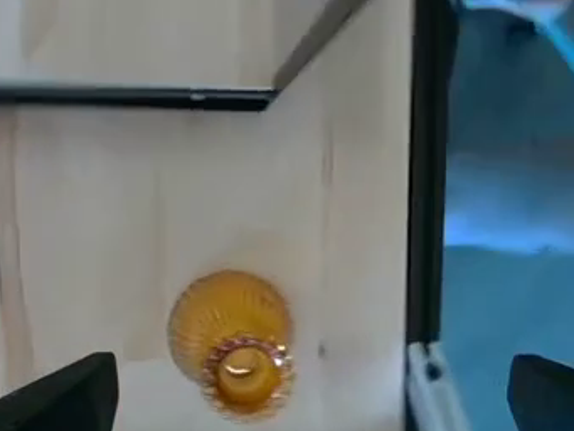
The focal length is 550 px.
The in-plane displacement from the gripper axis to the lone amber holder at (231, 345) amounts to 2.5 cm left and 6.1 cm down.
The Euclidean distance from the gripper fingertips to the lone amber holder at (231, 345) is 15.8 cm.
